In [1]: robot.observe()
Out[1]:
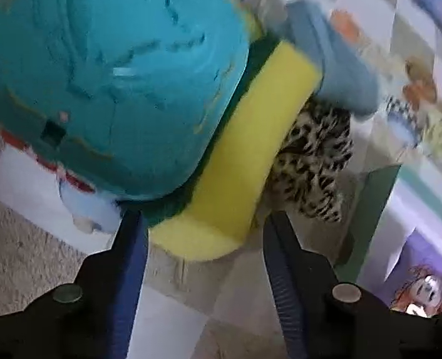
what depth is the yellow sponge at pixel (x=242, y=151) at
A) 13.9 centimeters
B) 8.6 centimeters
A
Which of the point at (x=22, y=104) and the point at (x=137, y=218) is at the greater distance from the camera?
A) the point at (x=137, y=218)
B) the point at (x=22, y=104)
A
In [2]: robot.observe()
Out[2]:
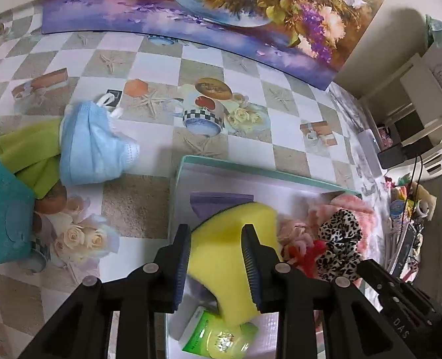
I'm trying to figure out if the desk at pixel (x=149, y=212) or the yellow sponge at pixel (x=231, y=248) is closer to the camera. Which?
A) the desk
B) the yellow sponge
B
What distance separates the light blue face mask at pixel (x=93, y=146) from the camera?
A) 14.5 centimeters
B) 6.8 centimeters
A
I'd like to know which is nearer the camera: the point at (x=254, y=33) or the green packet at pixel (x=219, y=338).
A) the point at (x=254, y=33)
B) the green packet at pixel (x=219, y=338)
B
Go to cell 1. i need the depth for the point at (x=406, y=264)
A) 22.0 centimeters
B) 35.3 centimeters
A
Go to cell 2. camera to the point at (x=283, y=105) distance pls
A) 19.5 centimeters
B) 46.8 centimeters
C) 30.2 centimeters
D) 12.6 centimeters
C
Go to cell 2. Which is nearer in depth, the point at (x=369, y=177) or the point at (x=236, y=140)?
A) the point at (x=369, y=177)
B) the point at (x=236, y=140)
B
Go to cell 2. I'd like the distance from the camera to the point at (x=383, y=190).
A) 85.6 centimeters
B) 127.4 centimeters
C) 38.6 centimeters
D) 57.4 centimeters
C
